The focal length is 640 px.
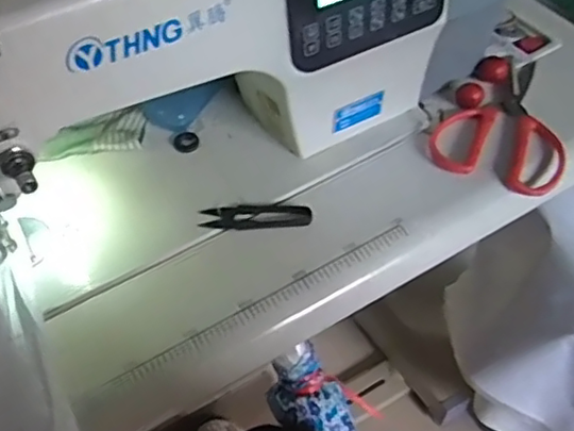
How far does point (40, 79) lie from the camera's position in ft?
1.380

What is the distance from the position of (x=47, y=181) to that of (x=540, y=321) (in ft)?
2.012

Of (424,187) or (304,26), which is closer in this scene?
(304,26)

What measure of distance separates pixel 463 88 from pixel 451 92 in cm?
2.1

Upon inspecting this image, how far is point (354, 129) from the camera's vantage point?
62.9 cm

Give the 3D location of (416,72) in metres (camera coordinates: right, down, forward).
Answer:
(0.122, -0.136, 0.623)

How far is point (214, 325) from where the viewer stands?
1.674 ft

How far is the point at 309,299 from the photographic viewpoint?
0.532 metres

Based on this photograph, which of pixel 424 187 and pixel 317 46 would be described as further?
pixel 424 187

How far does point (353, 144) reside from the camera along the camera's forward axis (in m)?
0.633

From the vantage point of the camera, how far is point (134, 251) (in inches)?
21.84

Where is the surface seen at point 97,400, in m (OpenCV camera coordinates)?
(-0.141, 0.137, 0.468)

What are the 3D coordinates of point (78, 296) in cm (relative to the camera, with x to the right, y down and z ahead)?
(-17.4, 6.7, 52.4)

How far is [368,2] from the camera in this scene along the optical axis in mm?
516

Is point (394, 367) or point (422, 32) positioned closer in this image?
point (422, 32)

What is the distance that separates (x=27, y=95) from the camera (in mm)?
424

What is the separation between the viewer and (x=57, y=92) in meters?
0.434

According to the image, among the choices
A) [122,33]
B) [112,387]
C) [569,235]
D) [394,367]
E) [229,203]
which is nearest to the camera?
[122,33]

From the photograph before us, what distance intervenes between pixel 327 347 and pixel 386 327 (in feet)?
0.498

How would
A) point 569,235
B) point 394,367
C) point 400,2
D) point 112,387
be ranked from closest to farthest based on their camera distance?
point 112,387 < point 400,2 < point 569,235 < point 394,367

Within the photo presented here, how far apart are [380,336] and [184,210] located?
2.649 ft

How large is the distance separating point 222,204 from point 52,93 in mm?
197

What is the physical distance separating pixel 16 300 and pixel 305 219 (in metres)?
0.253
